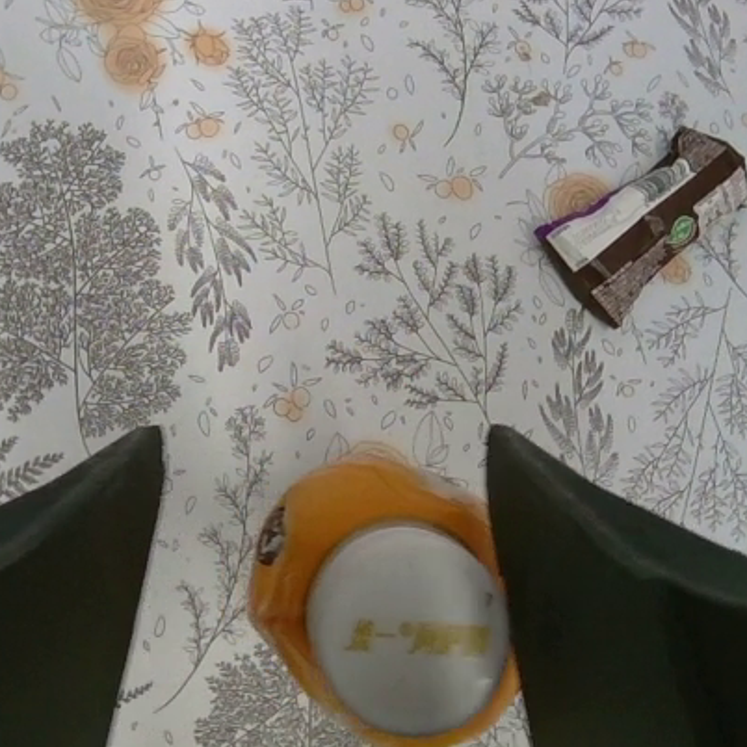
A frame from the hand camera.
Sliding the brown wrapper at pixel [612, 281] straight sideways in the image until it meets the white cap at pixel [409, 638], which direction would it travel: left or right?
left

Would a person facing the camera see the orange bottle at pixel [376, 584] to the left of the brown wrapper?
no

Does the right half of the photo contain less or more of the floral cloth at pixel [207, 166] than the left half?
less

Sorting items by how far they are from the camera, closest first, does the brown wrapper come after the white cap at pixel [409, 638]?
yes

